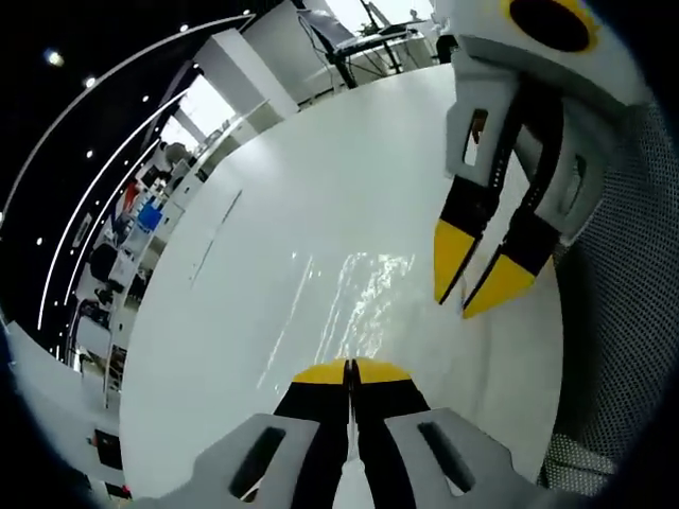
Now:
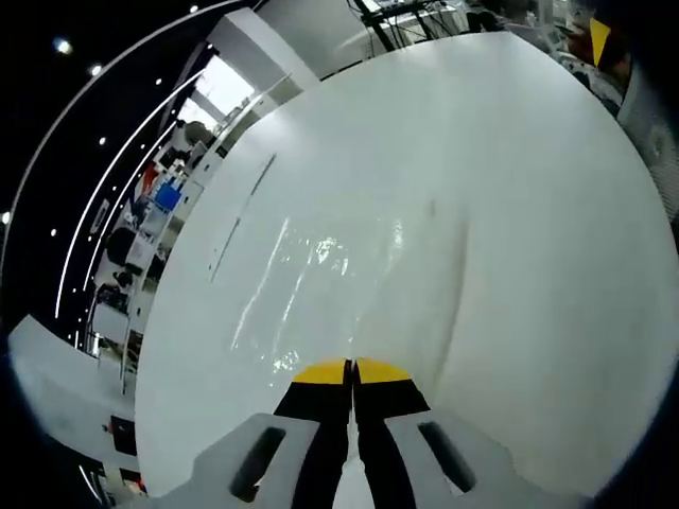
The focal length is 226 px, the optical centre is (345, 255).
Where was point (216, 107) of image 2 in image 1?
[198, 127]
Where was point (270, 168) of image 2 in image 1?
[238, 199]
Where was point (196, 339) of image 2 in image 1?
[178, 333]
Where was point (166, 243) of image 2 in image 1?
[146, 263]
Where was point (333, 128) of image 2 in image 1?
[283, 171]
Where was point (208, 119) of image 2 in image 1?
[189, 139]
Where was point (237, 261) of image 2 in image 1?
[210, 272]
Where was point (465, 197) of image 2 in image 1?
[344, 224]
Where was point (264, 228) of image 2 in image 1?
[229, 248]
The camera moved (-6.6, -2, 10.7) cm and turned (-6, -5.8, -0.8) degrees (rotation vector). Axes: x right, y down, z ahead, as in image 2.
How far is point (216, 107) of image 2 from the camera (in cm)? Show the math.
Same point in image 1: (198, 127)
Lens distortion: too large to triangulate
Depth ≈ 399.7 cm
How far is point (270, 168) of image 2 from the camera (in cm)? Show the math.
Same point in image 1: (238, 199)
Lens distortion: too large to triangulate
Depth ≈ 40.7 cm
